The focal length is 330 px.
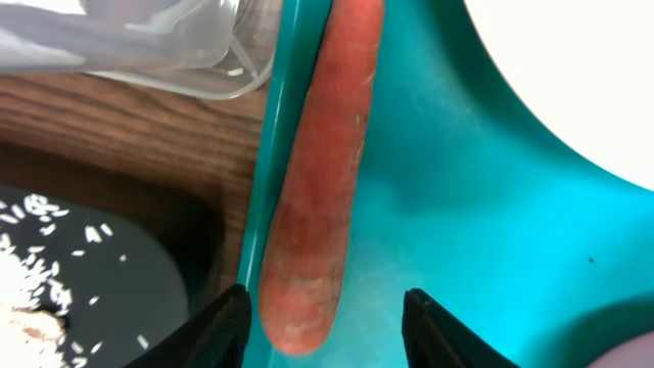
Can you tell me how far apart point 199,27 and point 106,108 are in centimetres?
5.2

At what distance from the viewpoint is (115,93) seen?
125mm

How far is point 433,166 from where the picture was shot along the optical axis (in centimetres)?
11.7

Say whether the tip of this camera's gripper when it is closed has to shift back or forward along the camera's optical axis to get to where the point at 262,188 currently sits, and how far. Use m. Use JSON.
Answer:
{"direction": "forward", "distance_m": 0.018}

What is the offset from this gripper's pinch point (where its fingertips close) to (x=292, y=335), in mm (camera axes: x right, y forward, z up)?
(-11, 14, -16)

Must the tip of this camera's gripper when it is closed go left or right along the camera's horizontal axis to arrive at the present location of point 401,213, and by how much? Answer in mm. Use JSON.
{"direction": "right", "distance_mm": 28}

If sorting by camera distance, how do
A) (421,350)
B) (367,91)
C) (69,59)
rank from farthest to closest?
(69,59), (367,91), (421,350)

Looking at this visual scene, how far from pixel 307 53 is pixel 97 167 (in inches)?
3.88

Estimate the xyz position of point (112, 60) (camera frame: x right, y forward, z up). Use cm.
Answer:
(-7.8, 11.9, 4.5)

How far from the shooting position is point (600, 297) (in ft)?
0.403

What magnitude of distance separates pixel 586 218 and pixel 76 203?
197 millimetres

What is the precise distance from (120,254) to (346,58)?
12.4 cm

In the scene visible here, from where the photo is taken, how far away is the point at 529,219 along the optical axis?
0.118 metres

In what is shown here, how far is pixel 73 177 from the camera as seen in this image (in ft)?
0.445

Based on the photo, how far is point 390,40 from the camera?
107 mm

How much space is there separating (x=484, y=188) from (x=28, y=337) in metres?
0.212

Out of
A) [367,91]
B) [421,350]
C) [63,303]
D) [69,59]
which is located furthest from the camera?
[63,303]

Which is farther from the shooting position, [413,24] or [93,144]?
[93,144]

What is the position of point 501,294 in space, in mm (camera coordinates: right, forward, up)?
(67, 127, -42)

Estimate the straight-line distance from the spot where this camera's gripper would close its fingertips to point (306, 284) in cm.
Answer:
1.2

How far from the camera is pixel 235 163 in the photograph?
127 mm

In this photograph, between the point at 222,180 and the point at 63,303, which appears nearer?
the point at 222,180

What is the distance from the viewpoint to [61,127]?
132mm

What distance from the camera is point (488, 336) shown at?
13.2 centimetres

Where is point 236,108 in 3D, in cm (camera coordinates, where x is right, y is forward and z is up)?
(-3.3, 12.1, 2.8)

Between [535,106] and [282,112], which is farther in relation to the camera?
[282,112]

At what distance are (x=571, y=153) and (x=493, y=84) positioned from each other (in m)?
0.036
